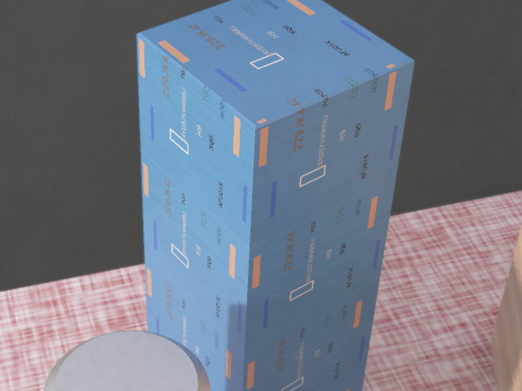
What is the depth value of the point at x=308, y=217? I need it in cm. Around 39.0 cm
So how much further back is the point at x=485, y=158 than the point at x=56, y=367, then? I need it in cm. Around 77.1 cm
Is the point at x=116, y=5 in excess of 200 cm from the lens? (Y/N) N
